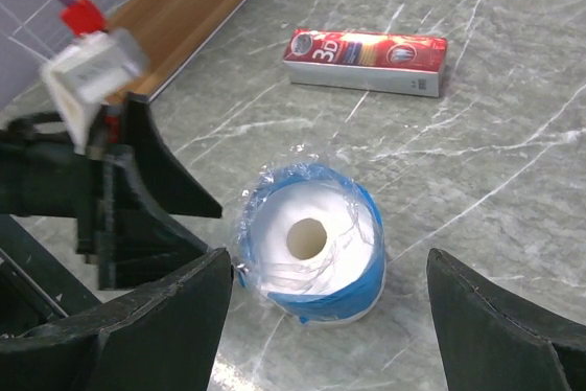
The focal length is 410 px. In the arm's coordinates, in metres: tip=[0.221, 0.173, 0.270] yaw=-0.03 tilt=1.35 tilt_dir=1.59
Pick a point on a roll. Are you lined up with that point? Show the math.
Roll: at (309, 247)
Spot straight below the gripper: (395, 353)
Error right in the picture ≈ -0.054 m
Error up in the picture ≈ 0.067 m
Picture right, in the arm's axes = (cos(yaw), sin(yaw)) = (cos(-0.03), sin(-0.03)) = (1.000, -0.030)
Picture up, in the arm's axes = (-sin(yaw), cos(yaw)) = (0.030, 1.000)
Move = error right × picture right + error up × picture up = -0.054 × (1.000, -0.030) + 0.067 × (0.030, 1.000) = (-0.052, 0.069) m
New position = tip + move = (0.221, 0.173) + (-0.052, 0.069) = (0.169, 0.242) m
Distance to move = √((-0.052)² + 0.069²) = 0.086 m
Lined up (within 0.02 m)? 0.086 ≥ 0.02, so no
